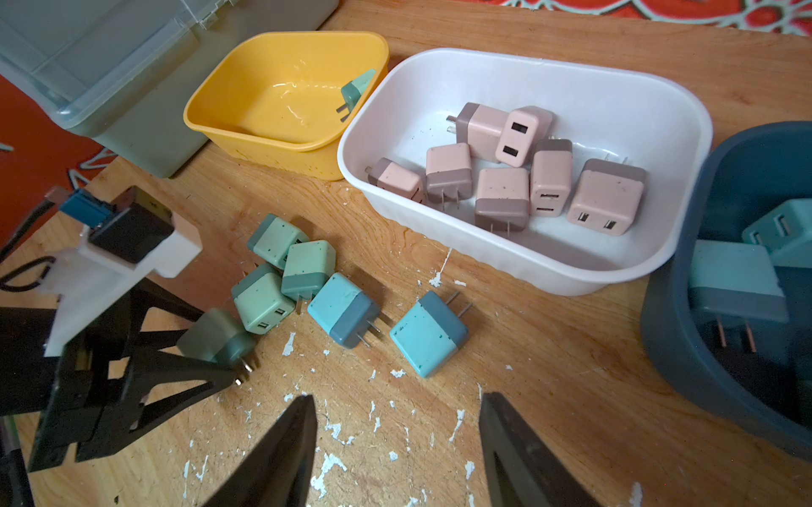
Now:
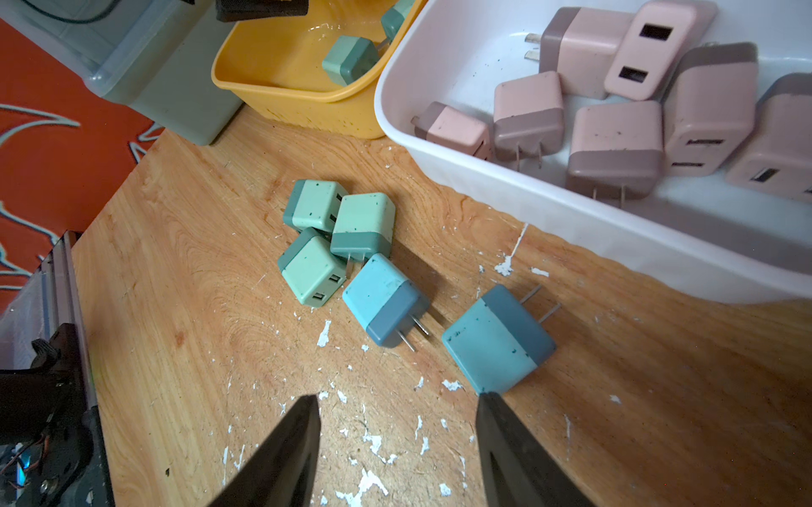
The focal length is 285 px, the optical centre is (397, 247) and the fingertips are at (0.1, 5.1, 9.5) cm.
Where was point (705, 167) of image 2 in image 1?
[554, 211]
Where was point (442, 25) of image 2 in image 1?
[390, 102]
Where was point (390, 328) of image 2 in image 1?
[349, 331]
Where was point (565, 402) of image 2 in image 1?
[477, 374]
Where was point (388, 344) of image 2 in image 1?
[348, 344]
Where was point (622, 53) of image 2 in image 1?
[503, 137]
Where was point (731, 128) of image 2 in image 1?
[560, 189]
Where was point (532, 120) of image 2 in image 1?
[451, 175]
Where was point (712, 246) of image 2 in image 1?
[560, 261]
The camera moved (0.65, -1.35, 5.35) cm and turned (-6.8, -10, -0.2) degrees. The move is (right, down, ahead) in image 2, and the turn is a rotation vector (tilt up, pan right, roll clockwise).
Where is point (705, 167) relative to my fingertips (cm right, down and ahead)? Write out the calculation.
Same point in image 1: (554, 211)
Lens distortion: small
Corrected for the turn = (554, 211) rotated by (6.8, 10, 0.2) degrees = (632, 170)
Shift in x = 632 - 705 = -73 px
Pixels from centre = 632 - 397 = 235 px
Depth = (focal length * move right - pixels from centre * move ahead) / shift = (285 * 0.65 - 235 * 5.35) / (-73) = (185.25 - 1257.25) / (-73) = -1072 / (-73) = 14.7 cm
Right of the camera ~ 16.0 cm
Down from the camera ~ -3.9 cm
From the fingertips = (right, down, depth) - fingertips = (16.0, -3.9, 14.7) - (0.1, 5.1, 9.5) = (15.9, -9.0, 5.2) cm
Would the fingertips close on that exact spot? no
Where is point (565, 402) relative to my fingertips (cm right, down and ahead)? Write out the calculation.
Same point in image 1: (477, 374)
Lens distortion: small
Corrected for the turn = (477, 374) rotated by (6.8, 10, 0.2) degrees = (528, 342)
Shift in y = 342 - 402 = -60 px
Pixels from centre = 342 - 247 = 95 px
Depth = (focal length * move down - pixels from centre * move ahead) / shift = (285 * (-1.35) - 95 * 5.35) / (-60) = (-384.75 - 508.25) / (-60) = -893 / (-60) = 14.9 cm
Right of the camera ~ 8.8 cm
Down from the camera ~ 7.6 cm
From the fingertips = (right, down, depth) - fingertips = (8.8, 7.6, 14.9) - (0.1, 5.1, 9.5) = (8.7, 2.5, 5.4) cm
Would the fingertips close on that exact spot? no
